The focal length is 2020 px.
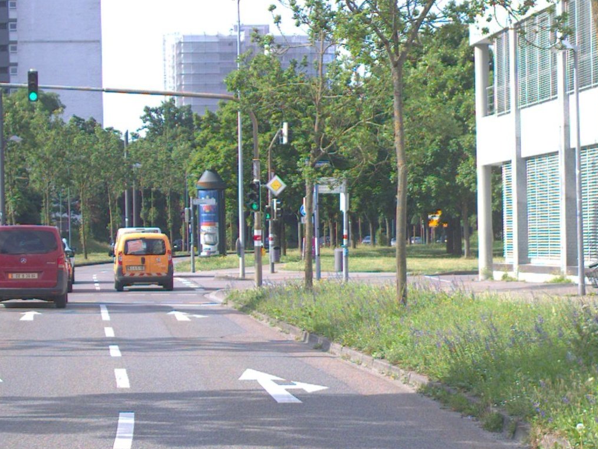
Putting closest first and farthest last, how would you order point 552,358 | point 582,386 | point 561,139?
point 582,386 < point 552,358 < point 561,139

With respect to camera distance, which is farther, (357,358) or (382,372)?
(357,358)

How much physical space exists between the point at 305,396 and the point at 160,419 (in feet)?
8.68

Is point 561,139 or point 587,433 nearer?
point 587,433

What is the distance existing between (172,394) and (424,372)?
3.19 metres

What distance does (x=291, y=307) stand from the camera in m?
37.8

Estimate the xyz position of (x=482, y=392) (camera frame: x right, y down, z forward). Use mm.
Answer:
(1695, 1549, 18719)

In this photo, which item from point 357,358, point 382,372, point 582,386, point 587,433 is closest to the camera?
point 587,433

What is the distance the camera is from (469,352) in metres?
21.8

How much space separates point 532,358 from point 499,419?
2138mm

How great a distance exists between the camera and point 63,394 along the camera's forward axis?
1979 centimetres

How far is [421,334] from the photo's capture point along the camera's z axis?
82.0 feet

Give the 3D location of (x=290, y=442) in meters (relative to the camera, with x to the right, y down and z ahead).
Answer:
(-0.07, 1.64, 15.33)

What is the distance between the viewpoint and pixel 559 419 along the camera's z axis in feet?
49.7

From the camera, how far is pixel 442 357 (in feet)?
69.3

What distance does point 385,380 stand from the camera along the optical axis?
858 inches

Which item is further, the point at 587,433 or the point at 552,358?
the point at 552,358

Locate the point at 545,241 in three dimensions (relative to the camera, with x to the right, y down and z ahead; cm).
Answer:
(647, 46, 5308)

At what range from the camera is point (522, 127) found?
55.1 meters

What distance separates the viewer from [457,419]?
17328mm

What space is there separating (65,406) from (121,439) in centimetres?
286

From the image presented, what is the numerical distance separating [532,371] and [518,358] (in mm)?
590

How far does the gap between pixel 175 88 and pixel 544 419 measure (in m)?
39.7
